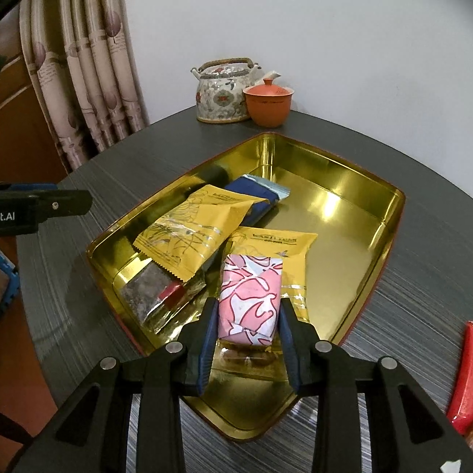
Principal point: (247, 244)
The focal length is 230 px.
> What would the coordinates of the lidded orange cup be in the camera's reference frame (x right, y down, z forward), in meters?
[0.036, -0.238, 0.309]
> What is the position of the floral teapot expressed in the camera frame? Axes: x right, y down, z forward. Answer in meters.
[-0.043, -0.285, 0.333]
